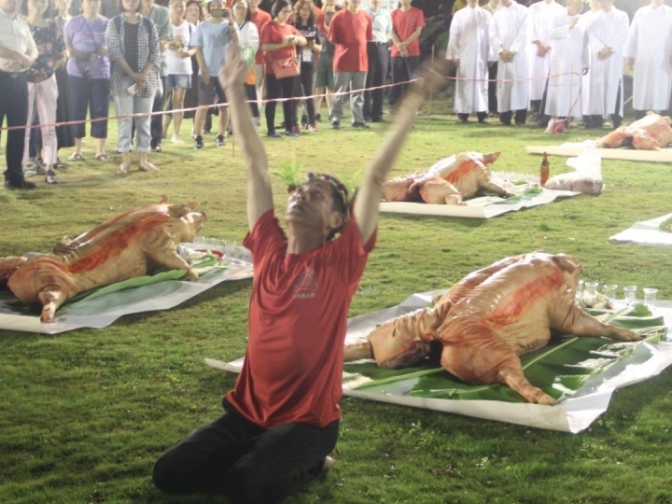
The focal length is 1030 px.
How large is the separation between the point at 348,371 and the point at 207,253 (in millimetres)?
2705

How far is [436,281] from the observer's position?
283 inches

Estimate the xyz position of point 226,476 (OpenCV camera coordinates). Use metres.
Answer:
(-0.41, 0.85, 3.98)

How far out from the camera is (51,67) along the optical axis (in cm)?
1106

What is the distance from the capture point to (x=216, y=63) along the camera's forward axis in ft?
46.1

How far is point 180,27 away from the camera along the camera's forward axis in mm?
14749

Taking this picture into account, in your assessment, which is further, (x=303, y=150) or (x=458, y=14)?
(x=458, y=14)

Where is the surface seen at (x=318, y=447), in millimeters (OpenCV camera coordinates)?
(-65, 758, 4060)

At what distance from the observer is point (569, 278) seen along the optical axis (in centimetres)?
564

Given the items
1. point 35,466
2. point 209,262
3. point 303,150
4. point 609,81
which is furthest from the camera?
point 609,81

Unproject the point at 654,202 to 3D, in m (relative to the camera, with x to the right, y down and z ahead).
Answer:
(3.19, -0.50, 10.18)

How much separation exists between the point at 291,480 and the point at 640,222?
582 cm

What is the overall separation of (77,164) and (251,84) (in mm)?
3642

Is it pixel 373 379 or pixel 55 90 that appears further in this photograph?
pixel 55 90

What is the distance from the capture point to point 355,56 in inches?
637

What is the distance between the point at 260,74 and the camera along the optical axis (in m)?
15.2

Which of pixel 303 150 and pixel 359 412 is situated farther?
pixel 303 150

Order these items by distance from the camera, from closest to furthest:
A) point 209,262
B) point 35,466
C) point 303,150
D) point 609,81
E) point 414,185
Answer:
point 35,466 → point 209,262 → point 414,185 → point 303,150 → point 609,81

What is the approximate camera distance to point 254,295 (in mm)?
4262

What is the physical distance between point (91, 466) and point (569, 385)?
7.44 ft

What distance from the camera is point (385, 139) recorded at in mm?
4040

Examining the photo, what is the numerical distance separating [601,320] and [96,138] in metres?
9.33

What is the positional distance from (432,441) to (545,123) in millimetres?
13648
